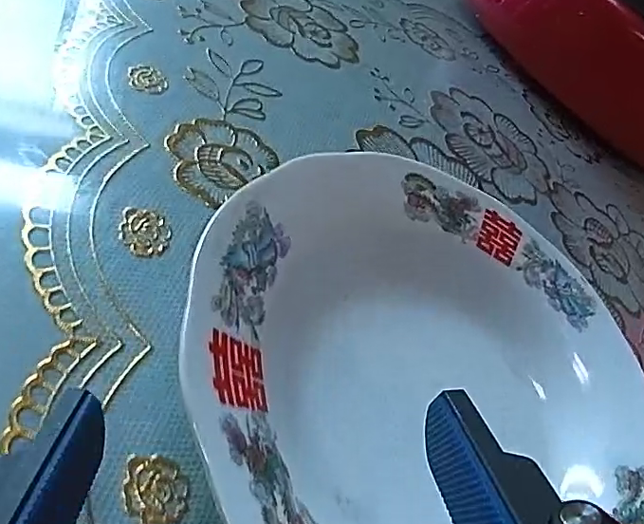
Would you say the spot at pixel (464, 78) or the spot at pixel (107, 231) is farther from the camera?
Farther: the spot at pixel (464, 78)
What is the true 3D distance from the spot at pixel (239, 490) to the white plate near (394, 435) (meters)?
Best guess: 0.080 m.
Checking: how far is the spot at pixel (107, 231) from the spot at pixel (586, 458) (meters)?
I get 0.207 m.
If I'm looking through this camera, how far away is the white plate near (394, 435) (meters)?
Close to 0.192 m.
